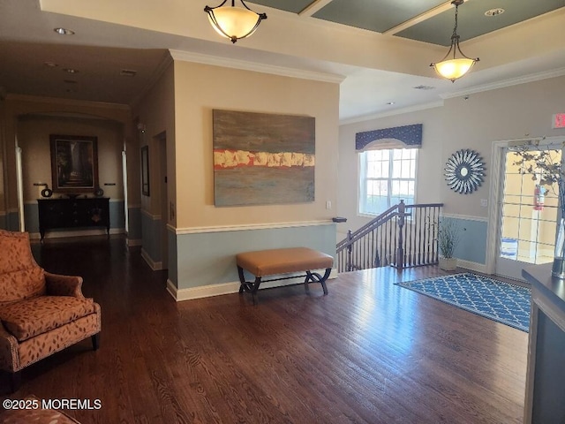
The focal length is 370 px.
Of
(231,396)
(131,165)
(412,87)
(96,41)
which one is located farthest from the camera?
(131,165)

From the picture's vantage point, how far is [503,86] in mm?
5406

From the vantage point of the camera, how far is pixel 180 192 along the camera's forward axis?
434cm

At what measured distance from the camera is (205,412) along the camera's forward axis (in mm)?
2365

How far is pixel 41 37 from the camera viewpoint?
12.4 ft

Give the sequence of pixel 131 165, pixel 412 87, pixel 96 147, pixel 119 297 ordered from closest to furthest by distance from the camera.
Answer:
1. pixel 119 297
2. pixel 412 87
3. pixel 131 165
4. pixel 96 147

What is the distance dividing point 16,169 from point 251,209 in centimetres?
510

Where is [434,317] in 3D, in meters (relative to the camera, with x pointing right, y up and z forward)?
(1.63, -1.13, 3.95)

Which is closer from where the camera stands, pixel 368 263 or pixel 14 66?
pixel 14 66

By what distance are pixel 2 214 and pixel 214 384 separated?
5.78 metres

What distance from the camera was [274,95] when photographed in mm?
4773

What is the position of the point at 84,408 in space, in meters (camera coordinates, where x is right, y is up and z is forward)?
(-1.29, -1.28, 2.39)

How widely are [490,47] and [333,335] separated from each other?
4164 millimetres

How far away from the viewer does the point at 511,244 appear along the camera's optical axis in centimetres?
560

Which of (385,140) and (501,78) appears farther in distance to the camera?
(385,140)

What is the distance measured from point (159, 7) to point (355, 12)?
2066 mm

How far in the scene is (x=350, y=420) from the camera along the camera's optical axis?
228 centimetres

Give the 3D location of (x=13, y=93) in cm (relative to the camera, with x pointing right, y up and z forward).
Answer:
(-479, 211, 656)

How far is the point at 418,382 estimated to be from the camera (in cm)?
271

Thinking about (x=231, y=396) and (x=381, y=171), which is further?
(x=381, y=171)

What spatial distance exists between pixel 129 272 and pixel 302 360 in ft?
11.8

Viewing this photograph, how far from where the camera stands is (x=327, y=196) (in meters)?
5.32

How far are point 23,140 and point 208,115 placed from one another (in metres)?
6.12
